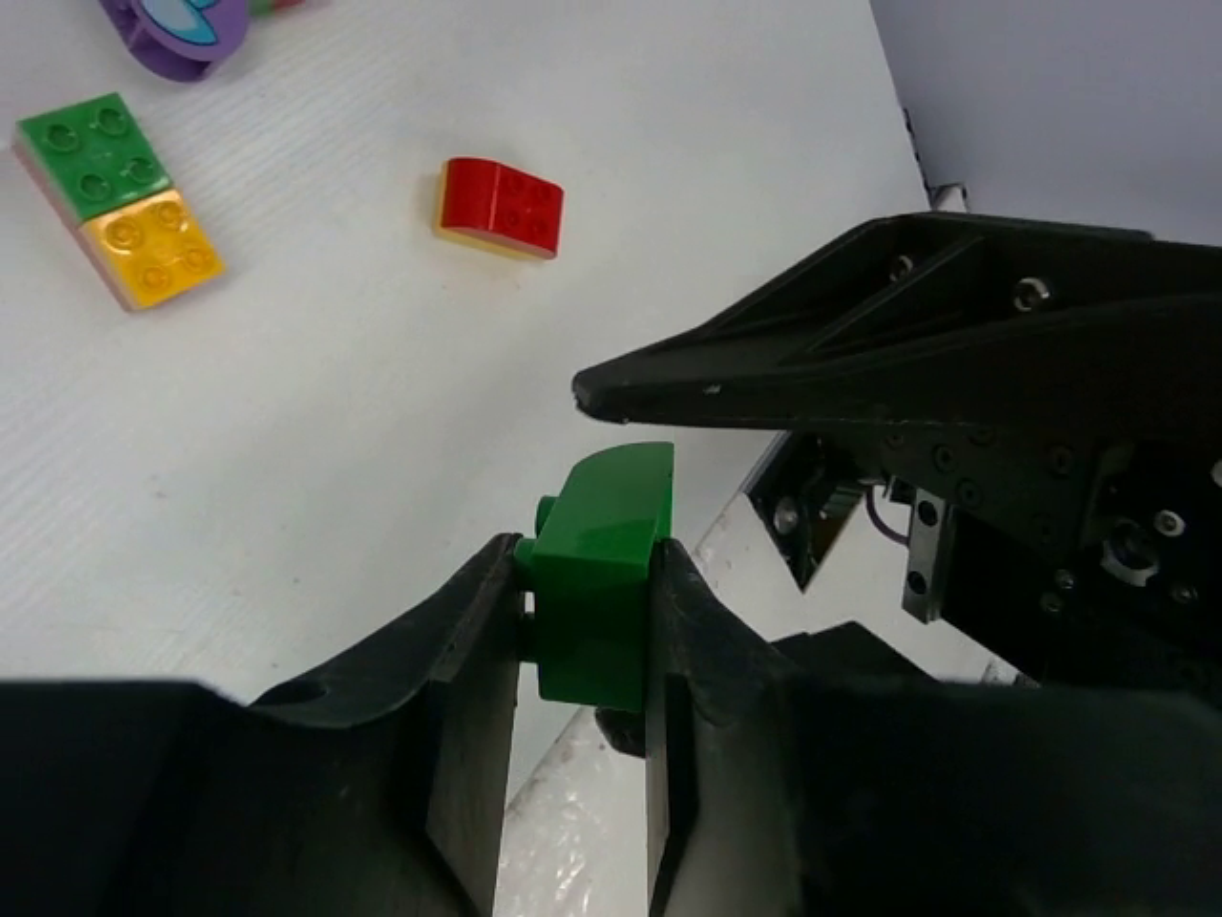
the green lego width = 2 centimetres
